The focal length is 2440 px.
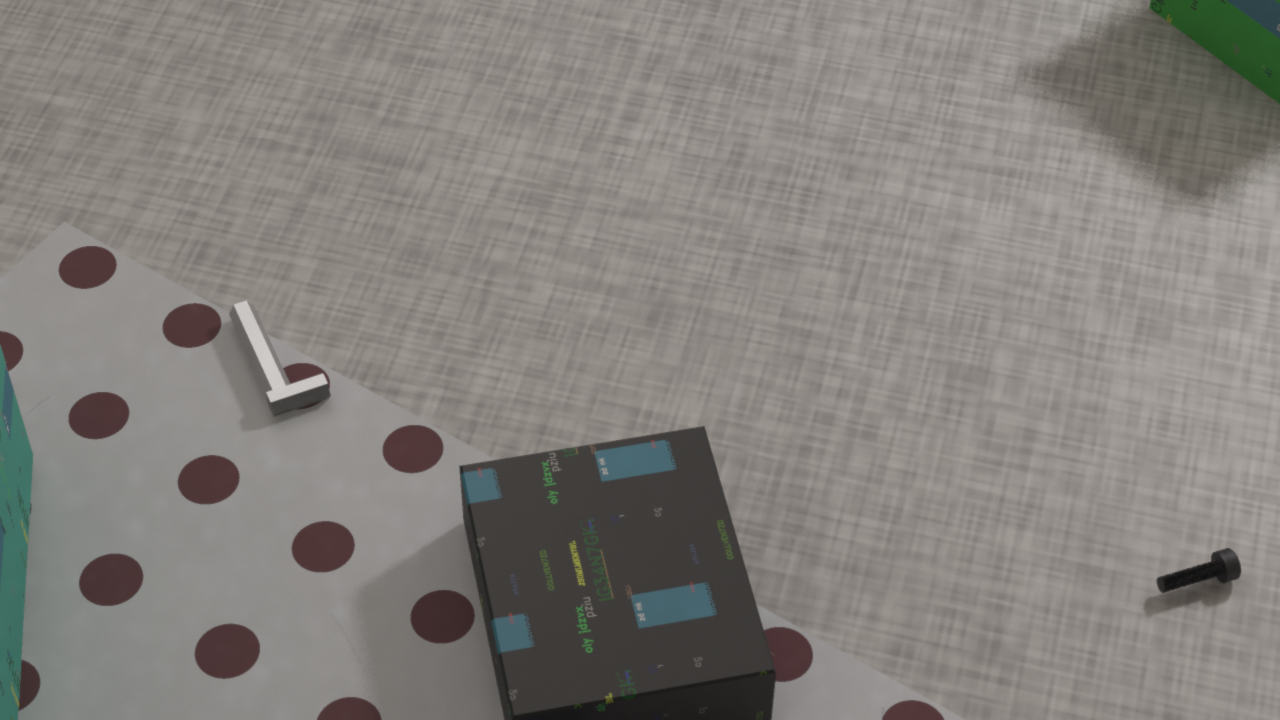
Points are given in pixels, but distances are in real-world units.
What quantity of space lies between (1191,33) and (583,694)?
1.167 ft

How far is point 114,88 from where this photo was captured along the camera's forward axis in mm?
837

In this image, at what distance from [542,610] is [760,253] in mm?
174

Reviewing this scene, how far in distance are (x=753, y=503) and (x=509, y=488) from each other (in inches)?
3.10

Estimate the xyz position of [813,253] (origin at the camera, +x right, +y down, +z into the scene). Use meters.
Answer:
(0.056, -0.035, 0.792)

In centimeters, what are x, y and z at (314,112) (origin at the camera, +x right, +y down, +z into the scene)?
(-11.1, -8.4, 83.1)

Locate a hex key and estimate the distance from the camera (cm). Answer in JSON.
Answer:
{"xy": [272, 367], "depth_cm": 74.9}

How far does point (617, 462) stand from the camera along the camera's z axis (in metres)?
0.701

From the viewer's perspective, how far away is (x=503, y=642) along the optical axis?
662mm

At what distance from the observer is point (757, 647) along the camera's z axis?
662 millimetres

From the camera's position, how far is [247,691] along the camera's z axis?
2.244 feet

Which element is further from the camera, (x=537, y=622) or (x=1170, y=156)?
(x=1170, y=156)

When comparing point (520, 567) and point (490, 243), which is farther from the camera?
point (490, 243)

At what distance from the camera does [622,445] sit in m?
0.705

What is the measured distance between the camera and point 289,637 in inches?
27.38

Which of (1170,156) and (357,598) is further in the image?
(1170,156)

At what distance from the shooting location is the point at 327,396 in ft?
2.449

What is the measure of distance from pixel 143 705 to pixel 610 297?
200 mm
